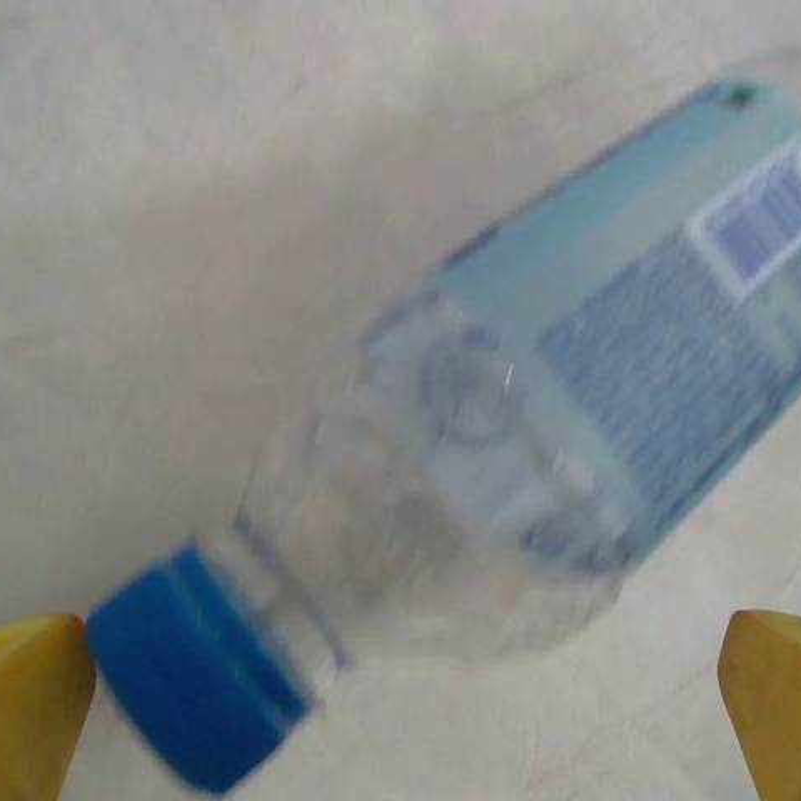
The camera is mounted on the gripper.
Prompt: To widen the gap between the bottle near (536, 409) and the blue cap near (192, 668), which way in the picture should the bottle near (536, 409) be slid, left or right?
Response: Right

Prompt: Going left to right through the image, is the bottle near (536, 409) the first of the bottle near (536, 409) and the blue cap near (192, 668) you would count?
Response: No

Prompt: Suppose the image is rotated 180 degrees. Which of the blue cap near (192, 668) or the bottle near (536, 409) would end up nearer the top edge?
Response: The blue cap

